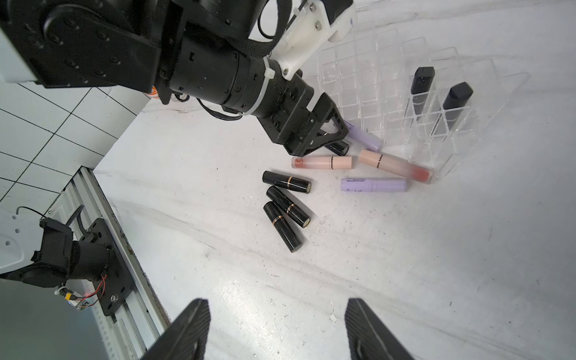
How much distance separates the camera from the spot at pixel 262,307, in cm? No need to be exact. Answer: 30 centimetres
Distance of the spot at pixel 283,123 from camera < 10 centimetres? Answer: nope
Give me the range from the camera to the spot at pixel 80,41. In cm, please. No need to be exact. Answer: 12 centimetres
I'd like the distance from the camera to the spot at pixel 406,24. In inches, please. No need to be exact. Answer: 16 inches
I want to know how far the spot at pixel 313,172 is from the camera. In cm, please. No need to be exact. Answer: 35 centimetres
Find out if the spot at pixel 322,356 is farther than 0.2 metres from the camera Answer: yep
